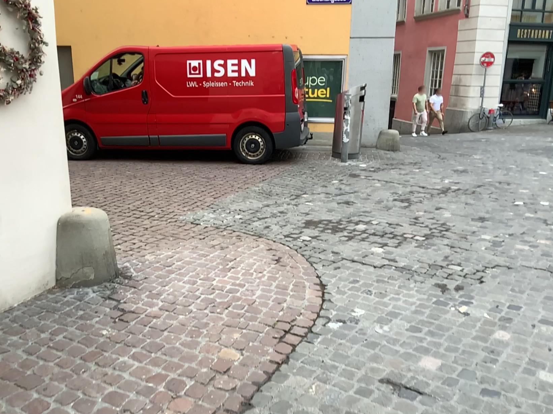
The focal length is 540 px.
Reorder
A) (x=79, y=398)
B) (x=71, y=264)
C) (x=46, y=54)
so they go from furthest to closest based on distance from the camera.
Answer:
(x=71, y=264), (x=46, y=54), (x=79, y=398)

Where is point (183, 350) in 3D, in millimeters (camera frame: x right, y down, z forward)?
(-499, 772, 2849)

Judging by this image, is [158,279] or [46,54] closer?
[46,54]

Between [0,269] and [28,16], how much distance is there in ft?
4.93

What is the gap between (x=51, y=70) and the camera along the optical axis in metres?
3.35

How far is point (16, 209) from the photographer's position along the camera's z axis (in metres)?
3.22

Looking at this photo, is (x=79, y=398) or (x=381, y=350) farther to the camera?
(x=381, y=350)

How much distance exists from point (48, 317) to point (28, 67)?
58.9 inches

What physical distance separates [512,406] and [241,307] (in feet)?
5.32

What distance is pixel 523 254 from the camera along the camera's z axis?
446 centimetres

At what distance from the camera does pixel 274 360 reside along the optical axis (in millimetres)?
2801

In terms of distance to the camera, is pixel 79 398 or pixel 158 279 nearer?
pixel 79 398

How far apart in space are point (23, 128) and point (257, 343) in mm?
1895

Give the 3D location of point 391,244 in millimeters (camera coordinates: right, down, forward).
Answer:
(1001, 328, 4719)

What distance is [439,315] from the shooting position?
3.31 metres

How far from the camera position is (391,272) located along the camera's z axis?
160 inches

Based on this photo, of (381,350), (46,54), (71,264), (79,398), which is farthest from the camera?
(71,264)

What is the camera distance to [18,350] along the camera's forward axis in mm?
2775

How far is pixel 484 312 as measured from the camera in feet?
11.0

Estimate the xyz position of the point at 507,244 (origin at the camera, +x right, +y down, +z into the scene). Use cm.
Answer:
(200, 33, 472)

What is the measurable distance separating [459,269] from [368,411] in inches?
80.6

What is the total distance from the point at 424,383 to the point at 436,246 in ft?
7.38

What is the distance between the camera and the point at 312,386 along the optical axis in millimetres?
2566
